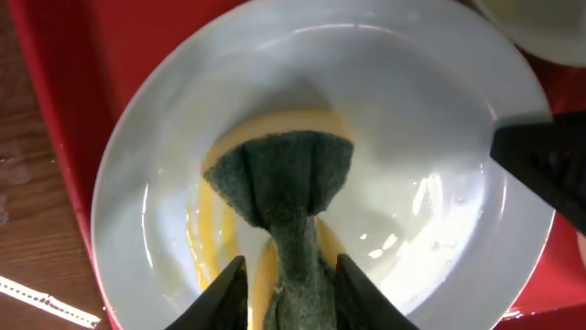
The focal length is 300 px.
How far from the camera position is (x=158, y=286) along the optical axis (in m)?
0.131

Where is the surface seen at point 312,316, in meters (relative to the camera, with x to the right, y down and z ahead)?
(0.006, 0.049, 0.096)

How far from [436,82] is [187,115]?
0.103m

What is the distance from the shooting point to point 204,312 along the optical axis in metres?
0.061

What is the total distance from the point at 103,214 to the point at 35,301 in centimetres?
6.1

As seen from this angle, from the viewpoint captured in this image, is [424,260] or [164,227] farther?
[424,260]

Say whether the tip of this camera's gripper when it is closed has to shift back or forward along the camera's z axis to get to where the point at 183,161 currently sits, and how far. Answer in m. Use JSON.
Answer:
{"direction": "forward", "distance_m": 0.022}

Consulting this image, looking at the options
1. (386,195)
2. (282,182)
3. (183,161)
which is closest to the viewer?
(282,182)

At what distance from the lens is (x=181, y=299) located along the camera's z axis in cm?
13.6

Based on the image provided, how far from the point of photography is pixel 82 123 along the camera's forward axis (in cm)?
10.4

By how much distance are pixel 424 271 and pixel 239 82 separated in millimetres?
133

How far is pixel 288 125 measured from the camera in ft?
0.369

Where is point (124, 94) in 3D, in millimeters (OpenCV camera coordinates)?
(-62, -26, 109)

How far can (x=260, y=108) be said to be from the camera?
116 millimetres

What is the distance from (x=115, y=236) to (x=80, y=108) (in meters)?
0.049

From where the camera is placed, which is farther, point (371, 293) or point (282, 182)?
point (282, 182)

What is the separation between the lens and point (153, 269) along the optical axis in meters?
0.128

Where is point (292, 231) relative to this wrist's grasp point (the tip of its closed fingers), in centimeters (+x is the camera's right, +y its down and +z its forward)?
(0.0, -1.3, 0.0)

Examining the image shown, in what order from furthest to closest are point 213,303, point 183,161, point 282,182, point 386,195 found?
point 386,195 → point 183,161 → point 282,182 → point 213,303

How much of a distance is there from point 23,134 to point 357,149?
13.0 cm

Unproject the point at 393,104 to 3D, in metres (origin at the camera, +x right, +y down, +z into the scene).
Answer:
(0.043, -0.027, 0.128)

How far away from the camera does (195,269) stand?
0.133m

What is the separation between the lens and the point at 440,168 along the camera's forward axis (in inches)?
5.53

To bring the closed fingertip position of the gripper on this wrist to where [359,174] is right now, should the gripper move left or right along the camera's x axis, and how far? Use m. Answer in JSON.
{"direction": "right", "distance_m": 0.030}

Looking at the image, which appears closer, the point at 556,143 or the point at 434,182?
the point at 556,143

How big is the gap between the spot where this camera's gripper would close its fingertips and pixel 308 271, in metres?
0.005

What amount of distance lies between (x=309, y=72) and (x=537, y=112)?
94mm
